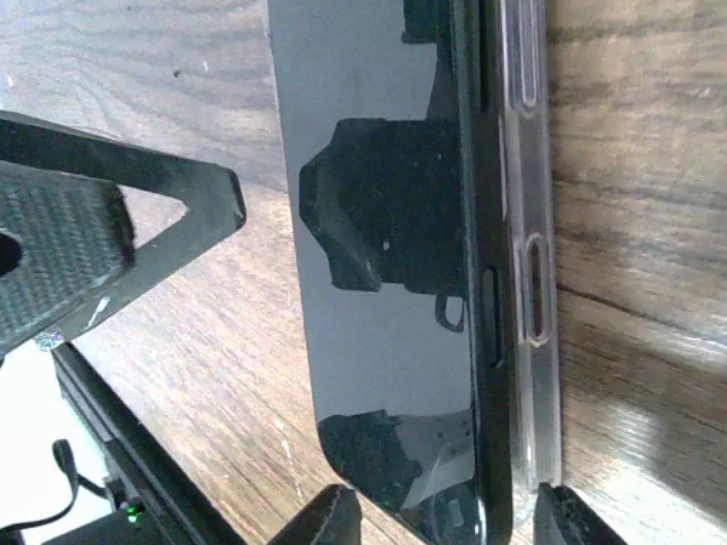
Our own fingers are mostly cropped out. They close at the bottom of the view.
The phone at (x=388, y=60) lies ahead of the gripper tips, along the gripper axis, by 3.4 cm.
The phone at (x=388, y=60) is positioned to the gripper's left.
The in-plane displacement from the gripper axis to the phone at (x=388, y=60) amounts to 1.1 cm left and 7.1 cm up.
